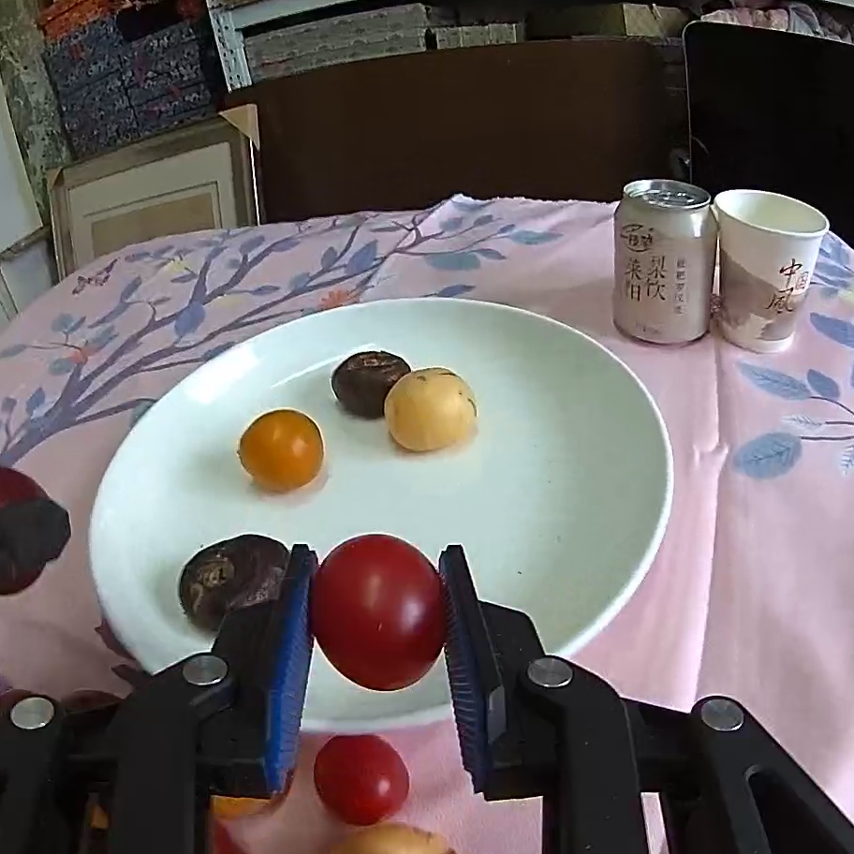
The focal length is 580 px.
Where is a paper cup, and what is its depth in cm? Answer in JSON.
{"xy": [768, 233], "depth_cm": 24.5}
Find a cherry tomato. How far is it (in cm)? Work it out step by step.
Position in the image: (279, 444)
Edge pixels: (246, 468), (319, 432)
Size in the image = √((319 − 246)² + (468 − 432)²) = 81 px
Actual size ≈ 3.9 cm
Distance = focal length × actual size ÷ size in the image = 580 × 3.9 ÷ 81 = 27.9 cm
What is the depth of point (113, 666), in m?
0.210
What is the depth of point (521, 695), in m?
0.073
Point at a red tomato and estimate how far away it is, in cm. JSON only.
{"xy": [377, 596], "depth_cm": 10.3}
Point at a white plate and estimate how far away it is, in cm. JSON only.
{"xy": [554, 499], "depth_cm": 24.0}
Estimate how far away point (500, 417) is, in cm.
28.8
